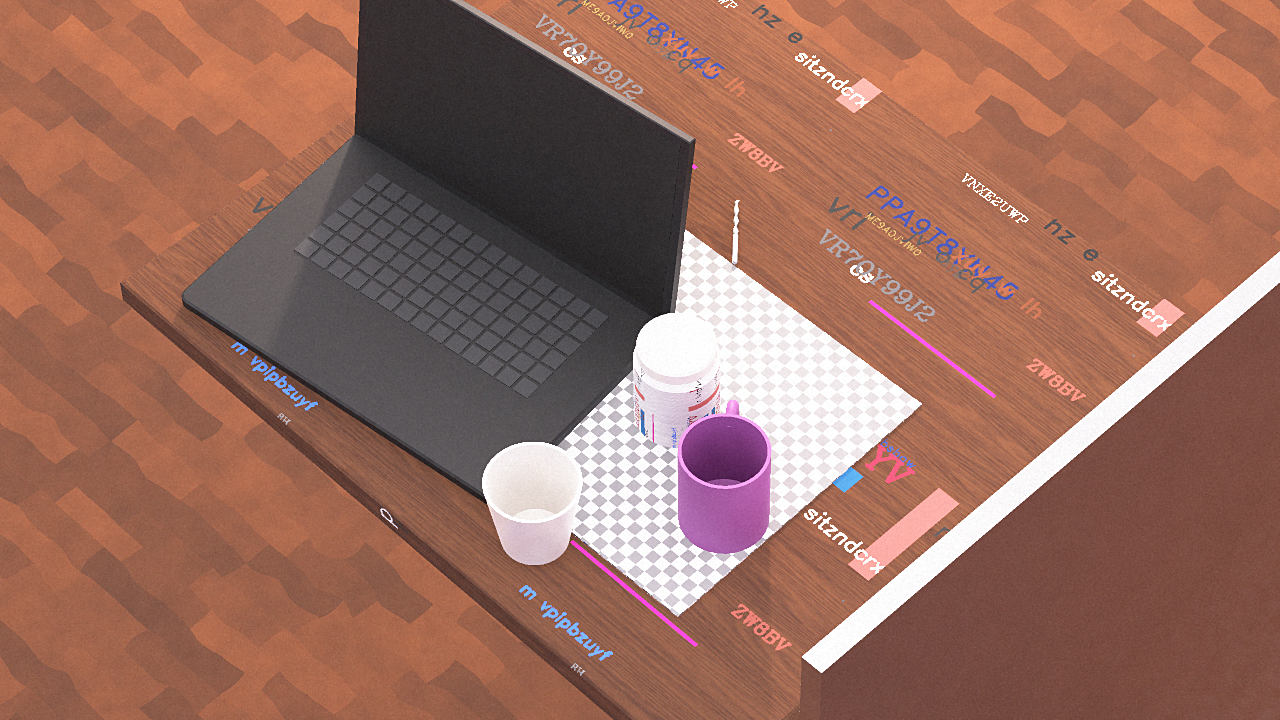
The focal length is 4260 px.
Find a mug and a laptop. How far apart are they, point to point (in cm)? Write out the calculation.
Mug: at (724, 482), depth ≈ 357.1 cm
Laptop: at (464, 243), depth ≈ 372.0 cm
Difference in the image plane ≈ 30.3 cm
Depth difference = 372.0 − 357.1 = 14.9 cm
Total distance = √(difference in the image plane² + depth difference²) = √(30.3² + 14.9²) = 33.8 cm
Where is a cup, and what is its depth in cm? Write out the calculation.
Location: (533, 500)
Edges: (514, 559), (541, 442)
Span in pixels = √((541 − 514)² + (559 − 442)²) = 120 px
Actual span ≈ 9.9 cm
Depth = focal length × actual span / span in pixels = 4260 × 9.9 / 120 = 351.4 cm
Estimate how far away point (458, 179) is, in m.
3.737
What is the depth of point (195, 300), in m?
3.684
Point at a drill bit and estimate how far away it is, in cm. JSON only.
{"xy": [735, 234], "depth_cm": 373.3}
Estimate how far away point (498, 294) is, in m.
3.684
